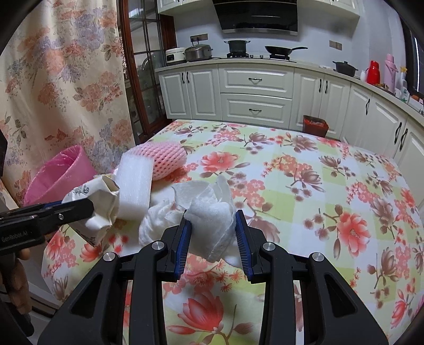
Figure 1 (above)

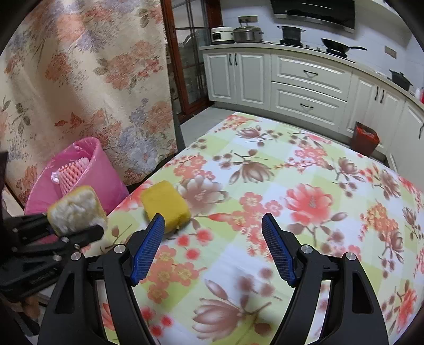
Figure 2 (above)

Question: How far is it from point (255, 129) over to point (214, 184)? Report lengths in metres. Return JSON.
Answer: {"result_m": 0.178}

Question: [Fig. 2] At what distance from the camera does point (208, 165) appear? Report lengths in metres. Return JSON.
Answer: {"result_m": 0.278}

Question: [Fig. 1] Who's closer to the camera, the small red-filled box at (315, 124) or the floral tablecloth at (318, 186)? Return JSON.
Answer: {"result": "floral tablecloth"}

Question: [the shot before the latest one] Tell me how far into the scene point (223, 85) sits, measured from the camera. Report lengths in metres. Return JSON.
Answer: {"result_m": 1.479}

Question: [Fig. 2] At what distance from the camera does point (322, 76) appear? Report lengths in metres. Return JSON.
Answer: {"result_m": 0.937}

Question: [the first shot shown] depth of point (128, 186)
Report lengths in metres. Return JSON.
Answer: {"result_m": 0.192}

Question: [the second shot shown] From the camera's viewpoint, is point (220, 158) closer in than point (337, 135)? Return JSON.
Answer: {"result": true}

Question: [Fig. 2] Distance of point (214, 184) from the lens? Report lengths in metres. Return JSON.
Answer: {"result_m": 0.247}

